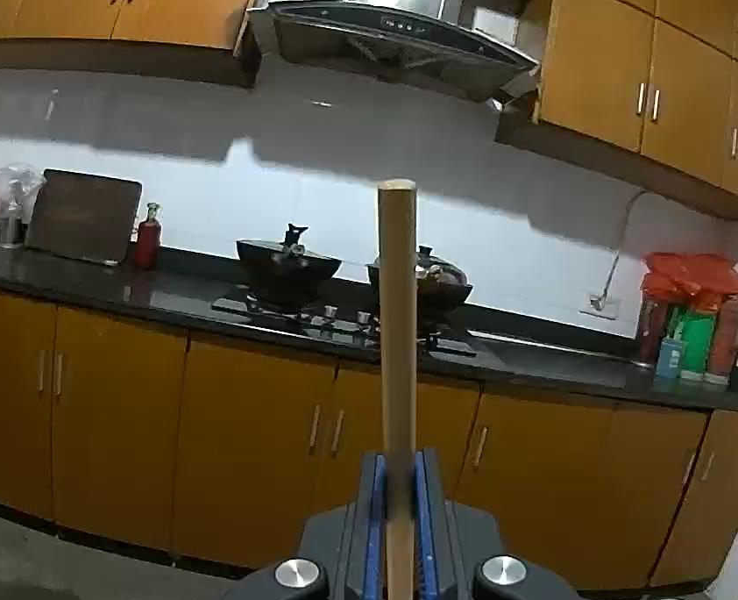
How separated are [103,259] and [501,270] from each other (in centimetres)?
143.0

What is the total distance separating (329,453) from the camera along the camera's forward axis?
4.478 feet

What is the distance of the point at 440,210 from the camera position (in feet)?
6.241

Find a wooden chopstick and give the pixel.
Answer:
[399, 322]

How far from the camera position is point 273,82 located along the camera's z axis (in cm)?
181.0

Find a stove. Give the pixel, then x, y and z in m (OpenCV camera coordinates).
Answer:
(331,322), at (-0.102, 0.060, 1.474)

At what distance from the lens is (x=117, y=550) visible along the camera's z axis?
137.9 centimetres

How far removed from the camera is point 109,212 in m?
1.751

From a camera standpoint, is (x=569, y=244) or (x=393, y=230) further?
(x=569, y=244)

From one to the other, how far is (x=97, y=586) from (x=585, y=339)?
1883mm

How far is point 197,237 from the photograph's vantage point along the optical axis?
1.830 m

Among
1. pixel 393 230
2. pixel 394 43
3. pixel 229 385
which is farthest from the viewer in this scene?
pixel 394 43

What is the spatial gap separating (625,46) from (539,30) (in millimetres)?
295

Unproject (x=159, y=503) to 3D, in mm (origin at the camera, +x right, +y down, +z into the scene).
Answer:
(-589, 552, 1346)

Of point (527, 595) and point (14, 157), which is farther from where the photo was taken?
point (14, 157)

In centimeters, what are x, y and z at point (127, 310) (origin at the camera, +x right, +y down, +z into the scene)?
(-61.3, 2.2, 127.9)

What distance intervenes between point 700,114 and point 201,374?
1.808m

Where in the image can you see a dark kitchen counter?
(138, 286)

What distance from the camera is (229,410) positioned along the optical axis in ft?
4.359

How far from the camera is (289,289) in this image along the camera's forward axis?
4.987 feet
